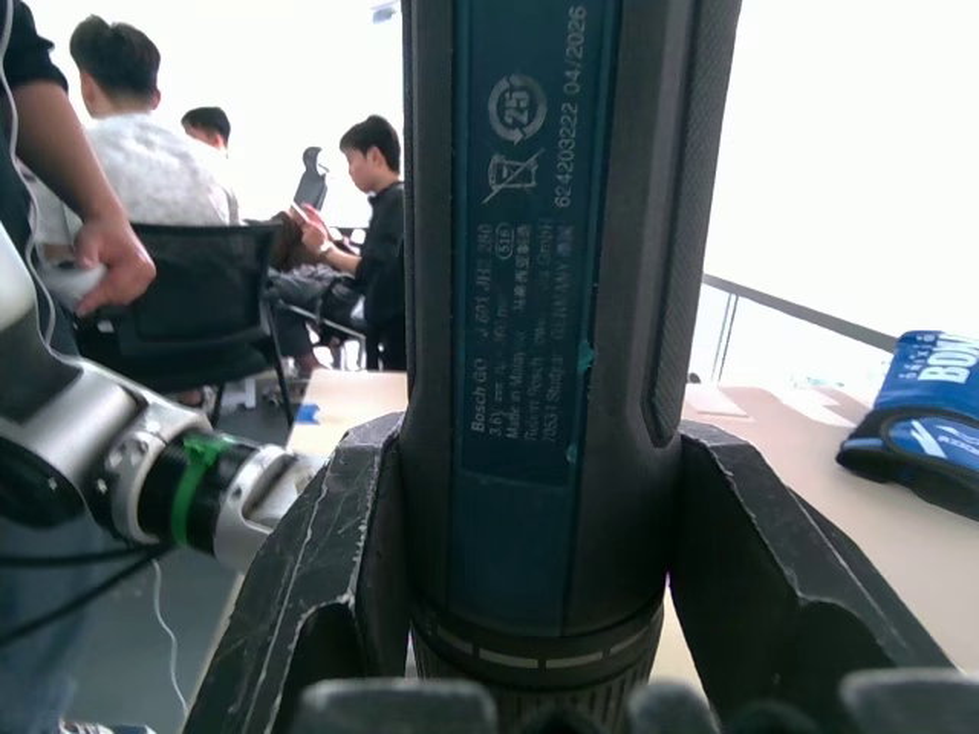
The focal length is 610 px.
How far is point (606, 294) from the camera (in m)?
0.063
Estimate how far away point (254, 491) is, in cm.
26.4
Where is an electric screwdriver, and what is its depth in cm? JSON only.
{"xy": [562, 167], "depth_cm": 6.0}
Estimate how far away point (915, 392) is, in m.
0.608
